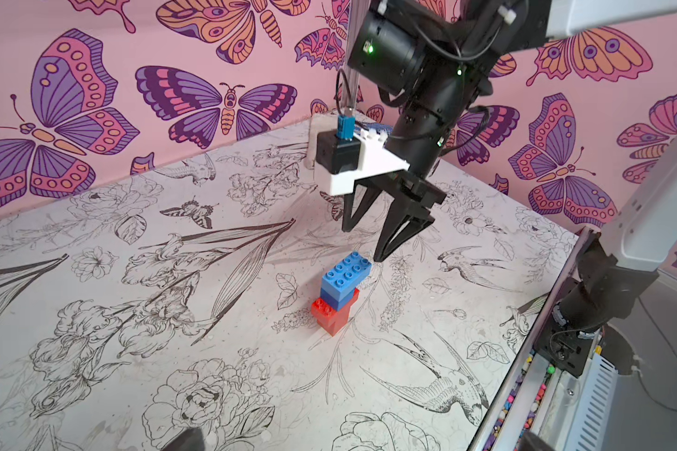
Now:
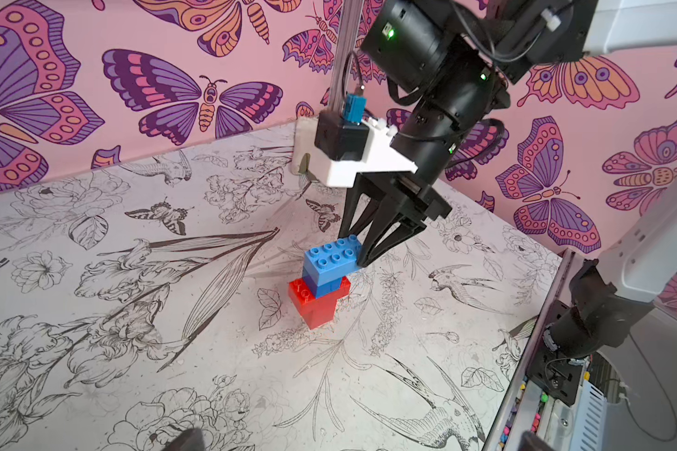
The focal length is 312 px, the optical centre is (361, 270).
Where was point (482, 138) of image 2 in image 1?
[491, 121]
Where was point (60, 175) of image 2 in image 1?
[105, 181]
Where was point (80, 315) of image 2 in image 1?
[126, 299]
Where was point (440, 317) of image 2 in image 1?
[447, 295]
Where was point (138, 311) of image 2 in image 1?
[173, 295]
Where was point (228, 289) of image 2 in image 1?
[250, 274]
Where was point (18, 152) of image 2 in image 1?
[71, 164]
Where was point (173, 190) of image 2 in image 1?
[200, 189]
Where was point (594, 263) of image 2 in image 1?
[597, 237]
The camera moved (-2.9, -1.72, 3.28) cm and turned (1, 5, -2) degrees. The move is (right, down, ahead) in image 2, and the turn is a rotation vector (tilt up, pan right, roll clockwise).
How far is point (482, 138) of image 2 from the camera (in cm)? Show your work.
Same point in image 1: (491, 121)
Lens distortion: small, but non-square pixels can throw off triangulation
Depth ~ 73.8 cm
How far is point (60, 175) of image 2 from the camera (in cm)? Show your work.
Same point in image 1: (105, 181)
Lens distortion: small
Without the rotation = (105, 181) rotated by (-1, -5, 2) degrees = (61, 170)
Shift in y = 170 - 175 = -5 px, too small to triangulate
Depth ~ 51.8 cm
